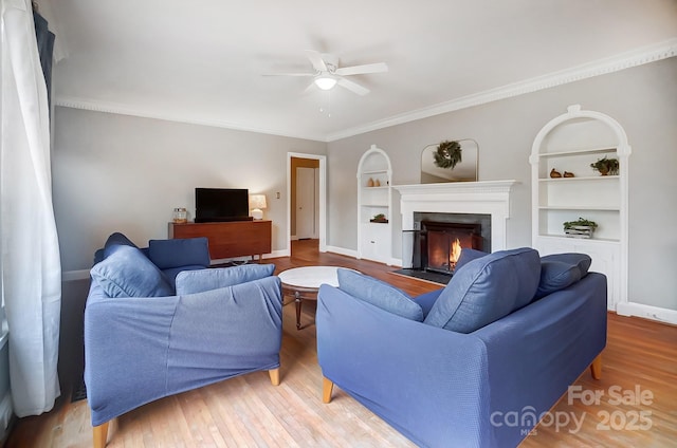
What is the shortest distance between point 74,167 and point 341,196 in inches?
175

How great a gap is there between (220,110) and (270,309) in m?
4.19

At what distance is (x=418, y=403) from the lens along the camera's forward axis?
1310mm

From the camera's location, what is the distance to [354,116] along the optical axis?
18.3ft

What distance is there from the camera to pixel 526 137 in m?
4.07

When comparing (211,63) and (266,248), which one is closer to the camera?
(211,63)

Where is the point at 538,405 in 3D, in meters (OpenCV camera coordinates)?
(0.86, 0.78, 1.41)

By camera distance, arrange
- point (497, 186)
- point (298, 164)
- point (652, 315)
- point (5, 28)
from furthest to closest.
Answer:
point (298, 164), point (497, 186), point (652, 315), point (5, 28)

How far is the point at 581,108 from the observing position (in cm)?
362

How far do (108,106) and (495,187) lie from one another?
567 centimetres

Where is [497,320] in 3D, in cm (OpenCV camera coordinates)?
(65, 39, 134)

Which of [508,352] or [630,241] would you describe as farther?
[630,241]

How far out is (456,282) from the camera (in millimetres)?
1379

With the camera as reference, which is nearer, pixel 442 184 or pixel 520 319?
pixel 520 319

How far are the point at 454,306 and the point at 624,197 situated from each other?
10.5 ft

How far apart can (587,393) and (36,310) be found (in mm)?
3131

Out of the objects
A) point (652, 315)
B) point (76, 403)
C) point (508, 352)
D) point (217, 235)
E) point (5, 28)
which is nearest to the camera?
point (508, 352)

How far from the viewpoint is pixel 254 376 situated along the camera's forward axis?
86.8 inches

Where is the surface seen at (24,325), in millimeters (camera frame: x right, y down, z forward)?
(-1565, 509, 1639)

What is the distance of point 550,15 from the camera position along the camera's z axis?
8.40 feet

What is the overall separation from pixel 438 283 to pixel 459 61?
8.82 ft

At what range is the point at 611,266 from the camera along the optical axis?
11.3 feet

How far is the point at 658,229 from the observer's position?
3.16 m
